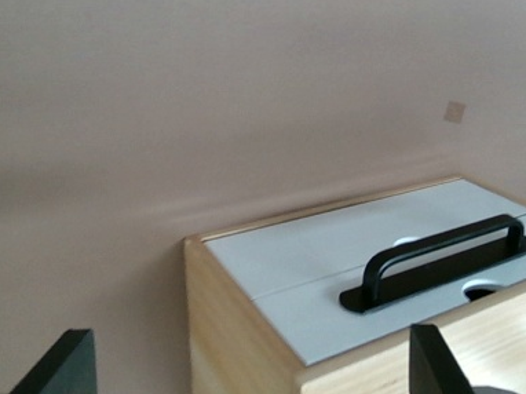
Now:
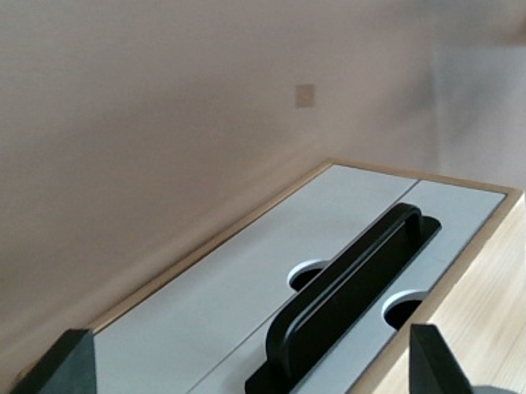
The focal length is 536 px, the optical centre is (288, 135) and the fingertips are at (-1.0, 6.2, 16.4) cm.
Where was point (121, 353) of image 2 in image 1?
[257, 249]
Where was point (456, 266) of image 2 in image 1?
out of view
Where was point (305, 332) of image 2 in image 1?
[396, 278]
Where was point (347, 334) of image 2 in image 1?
[429, 290]
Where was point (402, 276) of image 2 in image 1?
[490, 270]
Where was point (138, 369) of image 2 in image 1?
[266, 262]
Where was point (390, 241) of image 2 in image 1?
[490, 244]
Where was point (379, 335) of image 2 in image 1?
[454, 300]
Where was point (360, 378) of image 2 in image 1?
[428, 319]
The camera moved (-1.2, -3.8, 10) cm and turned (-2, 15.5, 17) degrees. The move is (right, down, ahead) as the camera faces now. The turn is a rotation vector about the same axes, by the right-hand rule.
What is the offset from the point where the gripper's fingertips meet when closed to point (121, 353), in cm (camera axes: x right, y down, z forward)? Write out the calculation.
In image 1: (257, 249)
Lens distortion: small
Corrected for the turn = (257, 249) rotated by (2, -15.5, -17) degrees = (143, 261)
Parallax in y = 261 - 353 = -92 px
Pixels from centre = 261 - 135 = 126 px
Depth = (focal length * move down - pixels from centre * move ahead) / parallax = (536 * (-3.8) - 126 * 10) / (-92) = (-2036.8 - 1260) / (-92) = -3296.8 / (-92) = 35.8 cm
Right of the camera = (x - centre x) * depth / focal length = (121 - 288) * 35.8 / 536 = -11.2 cm
Down from the camera = (y - centre y) * depth / focal length = (353 - 135) * 35.8 / 536 = 14.6 cm
From the fingertips = (right, down, depth) - fingertips = (-11.2, 14.6, 35.8) - (-1.0, 6.2, 16.4) = (-10.2, 8.4, 19.4) cm
If I closed now, would that point be between the fingertips? no
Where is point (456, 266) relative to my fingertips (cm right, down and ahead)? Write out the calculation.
In image 1: out of view, so can't triangulate
Depth by eye ≈ 36.6 cm
Right of the camera = (x - centre x) * depth / focal length = (456 - 288) * 36.6 / 536 = 11.5 cm
Down from the camera = (y - centre y) * depth / focal length = (266 - 135) * 36.6 / 536 = 8.9 cm
From the fingertips = (right, down, depth) - fingertips = (11.5, 8.9, 36.6) - (-1.0, 6.2, 16.4) = (12.5, 2.7, 20.2) cm
If I closed now, would that point be between the fingertips? no
